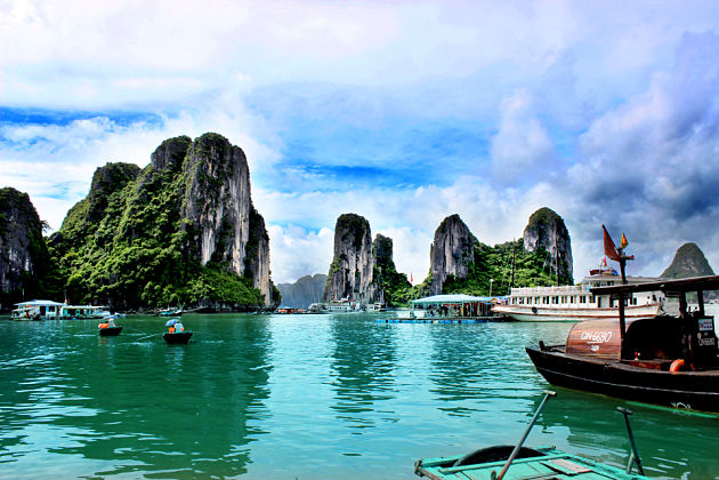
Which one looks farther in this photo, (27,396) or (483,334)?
(483,334)

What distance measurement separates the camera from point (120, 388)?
15180mm

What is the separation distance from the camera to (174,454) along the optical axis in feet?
28.0

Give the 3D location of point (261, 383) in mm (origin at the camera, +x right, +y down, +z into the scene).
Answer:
(-3409, 5004, 15961)

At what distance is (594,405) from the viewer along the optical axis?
12.3m

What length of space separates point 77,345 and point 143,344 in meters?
4.32

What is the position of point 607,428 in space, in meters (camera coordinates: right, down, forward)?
(5.57, 4.22, 10.26)

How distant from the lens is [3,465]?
7949 millimetres

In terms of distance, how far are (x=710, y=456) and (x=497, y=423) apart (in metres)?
3.93

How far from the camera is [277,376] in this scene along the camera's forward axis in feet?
57.2

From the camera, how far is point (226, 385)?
51.0ft

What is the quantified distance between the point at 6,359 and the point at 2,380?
7790 mm

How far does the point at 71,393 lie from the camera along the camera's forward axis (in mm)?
14352

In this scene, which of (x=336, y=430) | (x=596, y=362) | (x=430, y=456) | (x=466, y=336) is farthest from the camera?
(x=466, y=336)

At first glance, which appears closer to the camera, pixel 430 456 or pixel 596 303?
pixel 430 456

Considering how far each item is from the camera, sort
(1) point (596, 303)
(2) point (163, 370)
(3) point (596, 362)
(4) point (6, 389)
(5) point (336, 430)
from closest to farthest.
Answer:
(5) point (336, 430) < (3) point (596, 362) < (4) point (6, 389) < (2) point (163, 370) < (1) point (596, 303)

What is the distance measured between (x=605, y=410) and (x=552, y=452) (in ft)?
20.1

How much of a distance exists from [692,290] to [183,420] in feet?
43.0

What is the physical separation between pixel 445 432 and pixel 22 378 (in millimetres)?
16429

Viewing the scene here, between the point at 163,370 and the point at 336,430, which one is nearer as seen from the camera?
the point at 336,430

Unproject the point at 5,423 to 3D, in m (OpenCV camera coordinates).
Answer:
(-8.34, 4.31, 10.75)

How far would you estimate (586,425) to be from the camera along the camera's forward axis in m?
10.5

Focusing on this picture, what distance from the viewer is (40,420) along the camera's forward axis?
36.2 feet
